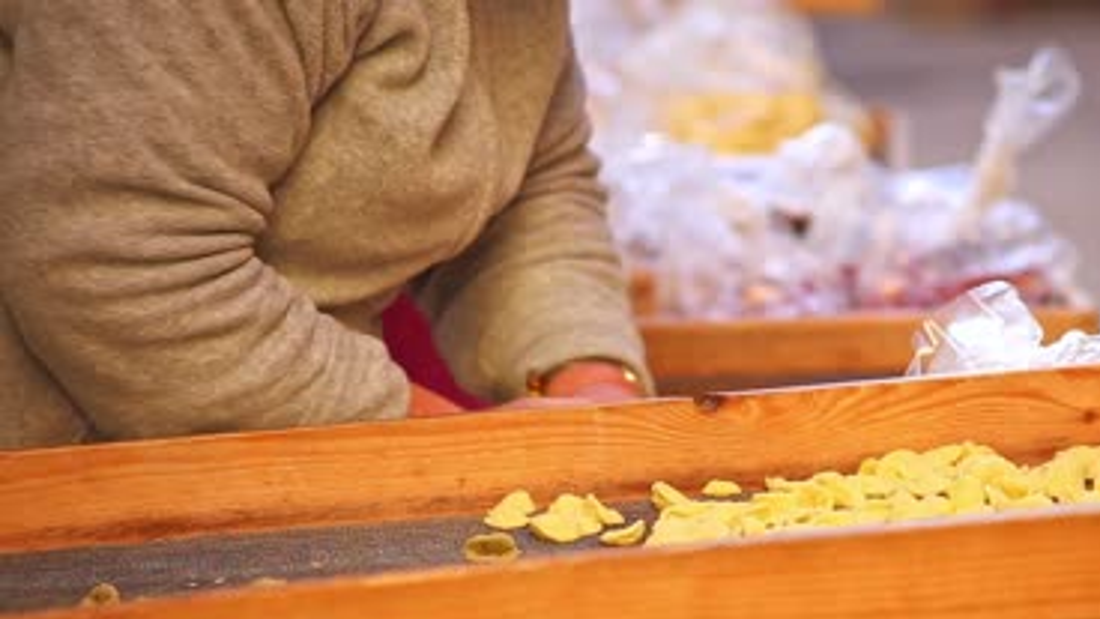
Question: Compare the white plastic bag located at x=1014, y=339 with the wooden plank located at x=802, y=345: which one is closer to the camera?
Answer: The white plastic bag is in front.

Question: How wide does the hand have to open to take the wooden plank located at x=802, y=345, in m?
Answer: It measures about 0.06 m.

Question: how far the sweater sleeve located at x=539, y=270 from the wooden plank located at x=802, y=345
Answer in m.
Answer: approx 0.51 m

